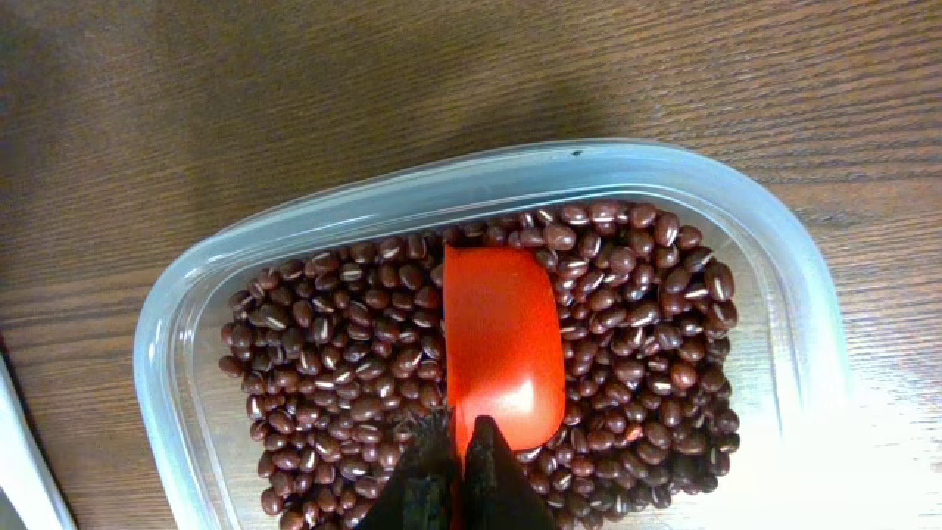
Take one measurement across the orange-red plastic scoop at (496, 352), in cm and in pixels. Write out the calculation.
Actual size: about 2.9 cm
Endpoints: (447, 355), (562, 349)
Size in pixels = sqrt((562 - 447)^2 + (355 - 349)^2) = 115 px
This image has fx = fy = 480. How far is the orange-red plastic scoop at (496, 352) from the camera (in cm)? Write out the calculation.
Depth = focal length * actual size / size in pixels = 480 * 2.9 / 115 = 12.1 cm
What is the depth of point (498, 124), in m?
0.166
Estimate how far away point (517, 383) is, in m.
0.110
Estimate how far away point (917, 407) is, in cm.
15.4
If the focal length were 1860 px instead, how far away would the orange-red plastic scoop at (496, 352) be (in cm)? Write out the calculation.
Depth = focal length * actual size / size in pixels = 1860 * 2.9 / 115 = 46.9 cm
